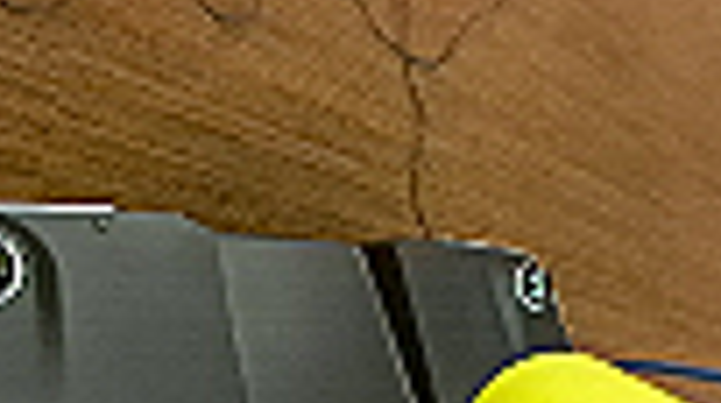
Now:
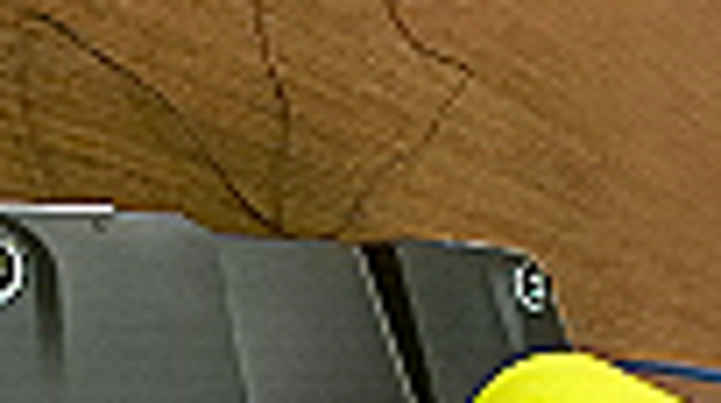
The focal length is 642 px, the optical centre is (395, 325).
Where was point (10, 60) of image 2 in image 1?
[12, 60]
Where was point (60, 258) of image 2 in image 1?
[60, 257]
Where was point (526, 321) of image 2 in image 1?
[526, 321]
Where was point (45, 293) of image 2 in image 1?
[46, 293]
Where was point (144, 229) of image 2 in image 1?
[145, 229]
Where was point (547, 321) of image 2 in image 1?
[547, 321]
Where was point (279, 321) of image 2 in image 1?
[279, 321]
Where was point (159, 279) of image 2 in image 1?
[159, 279]
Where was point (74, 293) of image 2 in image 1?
[74, 293]
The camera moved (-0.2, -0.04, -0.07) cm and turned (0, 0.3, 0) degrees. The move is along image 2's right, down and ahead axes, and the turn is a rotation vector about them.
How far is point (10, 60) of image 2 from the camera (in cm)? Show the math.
Match in image 1: (12, 60)
Lens distortion: small
Without the rotation = (12, 60) rotated by (0, -0.3, 0) degrees = (7, 59)
Shift in x = 7 − 10 = -3 px, too small to triangulate
Depth by eye ≈ 70.1 cm
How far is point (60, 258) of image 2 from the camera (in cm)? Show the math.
Match in image 1: (60, 257)
Lens distortion: small
Without the rotation = (60, 257) rotated by (0, -0.3, 0) degrees = (56, 257)
Shift in x = 56 − 60 = -4 px, too small to triangulate
Depth by eye ≈ 45.6 cm
